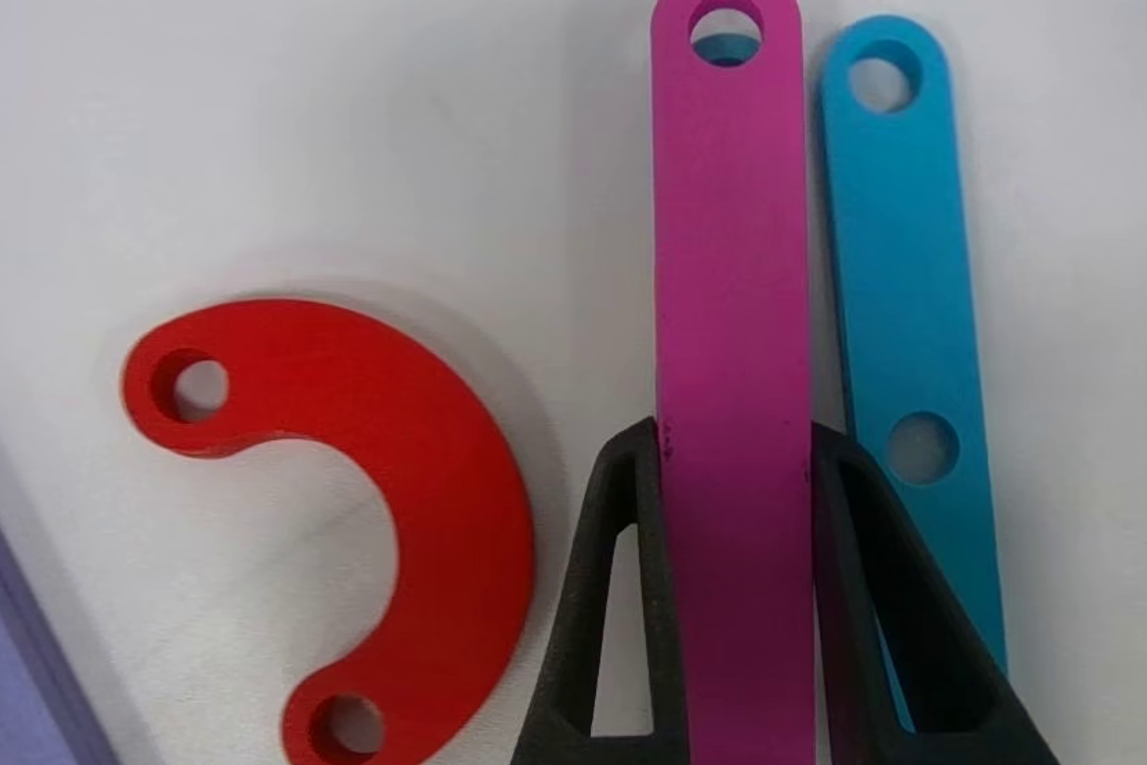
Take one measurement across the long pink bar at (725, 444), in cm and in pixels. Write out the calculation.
Physical span ≈ 1.8 cm
Edge pixels: (663, 445), (809, 443)
Span in pixels = √((809 − 663)² + (445 − 443)²) = 146 px
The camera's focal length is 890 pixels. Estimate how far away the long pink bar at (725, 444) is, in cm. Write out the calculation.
Distance = focal length × physical span ÷ span in pixels = 890 × 1.8 ÷ 146 = 11.0 cm
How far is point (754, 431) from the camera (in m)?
0.11
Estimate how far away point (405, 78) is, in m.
0.13
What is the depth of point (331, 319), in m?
0.12
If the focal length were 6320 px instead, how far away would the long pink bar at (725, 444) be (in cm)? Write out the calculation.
Distance = focal length × physical span ÷ span in pixels = 6320 × 1.8 ÷ 146 = 77.9 cm
